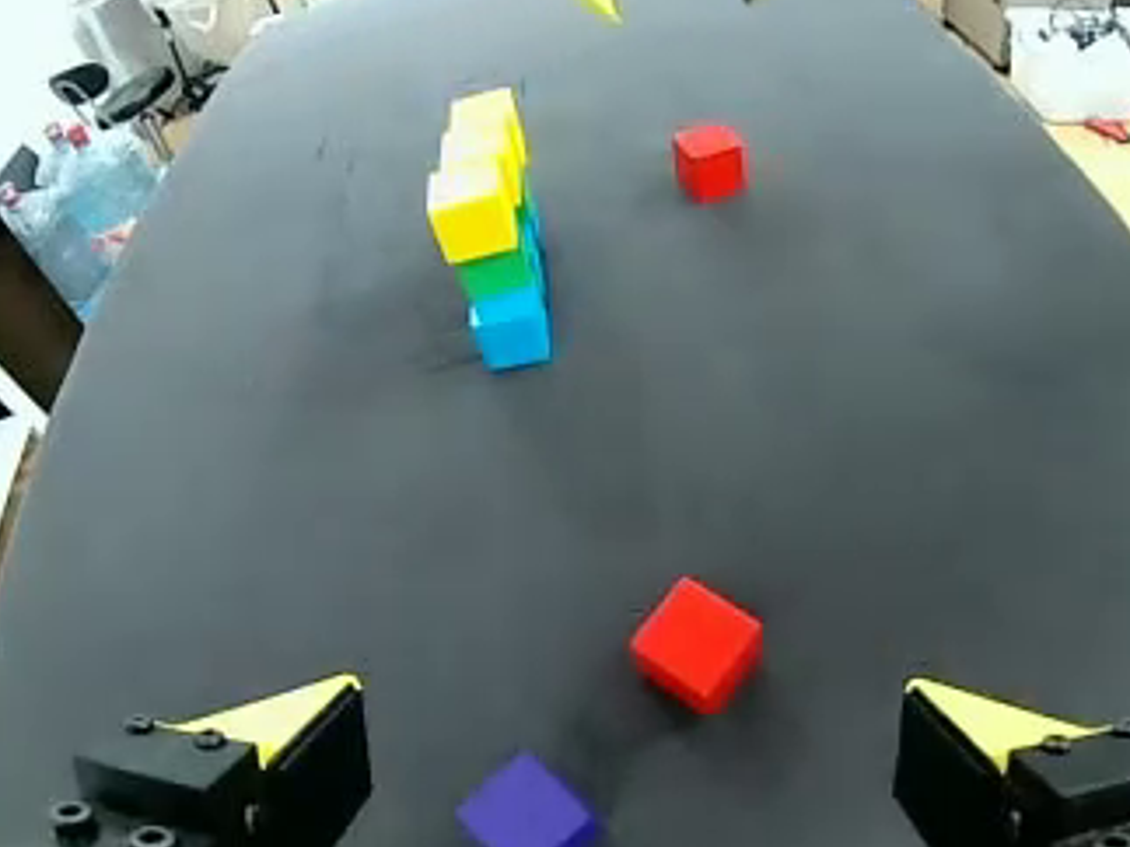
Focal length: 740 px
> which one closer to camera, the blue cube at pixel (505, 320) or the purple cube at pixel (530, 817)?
The purple cube
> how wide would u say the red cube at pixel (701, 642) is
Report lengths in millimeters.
Around 36 millimetres
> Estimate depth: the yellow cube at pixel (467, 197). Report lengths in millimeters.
Around 281 millimetres
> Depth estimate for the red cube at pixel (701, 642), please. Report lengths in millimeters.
Around 225 millimetres
